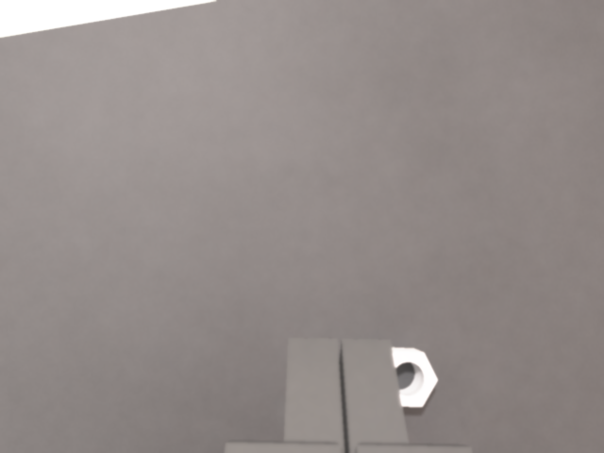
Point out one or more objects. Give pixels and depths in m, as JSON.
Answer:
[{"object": "nut", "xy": [420, 377], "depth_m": 0.147}]

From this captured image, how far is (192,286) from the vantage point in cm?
14.7

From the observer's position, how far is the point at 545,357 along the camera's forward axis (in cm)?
15.7

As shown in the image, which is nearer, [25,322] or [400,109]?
[25,322]

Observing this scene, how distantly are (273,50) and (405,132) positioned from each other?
0.053 meters

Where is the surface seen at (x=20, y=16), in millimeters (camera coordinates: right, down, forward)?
(-91, -68, 150)

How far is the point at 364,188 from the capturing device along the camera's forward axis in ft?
0.513

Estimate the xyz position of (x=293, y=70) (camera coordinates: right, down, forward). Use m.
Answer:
(-0.003, -0.053, 0.158)

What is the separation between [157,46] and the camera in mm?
154

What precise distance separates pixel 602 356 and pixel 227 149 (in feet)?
0.478

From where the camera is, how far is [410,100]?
162 millimetres

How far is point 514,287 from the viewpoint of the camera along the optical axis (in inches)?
6.24

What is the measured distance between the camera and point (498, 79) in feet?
0.547

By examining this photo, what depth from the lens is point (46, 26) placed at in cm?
15.1

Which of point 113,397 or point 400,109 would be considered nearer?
point 113,397

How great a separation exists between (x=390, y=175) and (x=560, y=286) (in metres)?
0.071

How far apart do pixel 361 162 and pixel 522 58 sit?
7.2 cm
